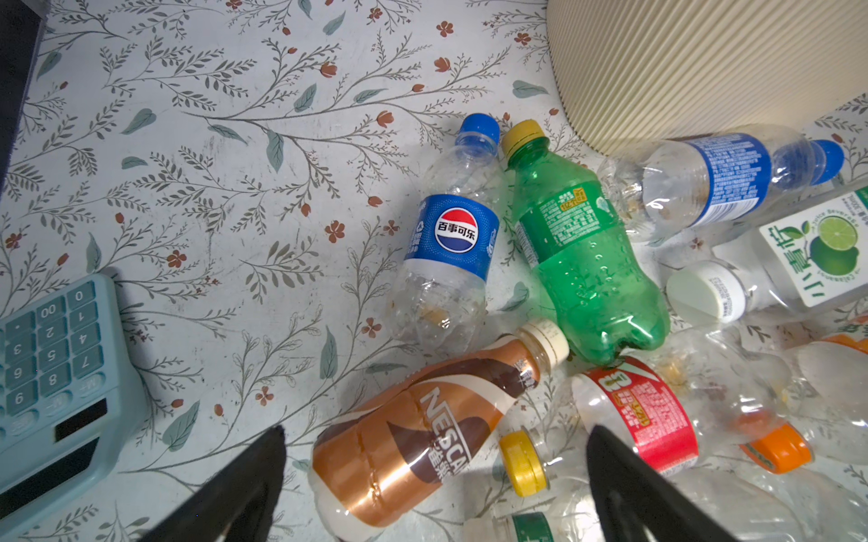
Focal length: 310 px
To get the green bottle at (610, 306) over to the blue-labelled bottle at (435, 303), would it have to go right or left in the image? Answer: left
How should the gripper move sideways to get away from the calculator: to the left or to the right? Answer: right
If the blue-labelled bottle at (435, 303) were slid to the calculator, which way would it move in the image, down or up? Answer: down
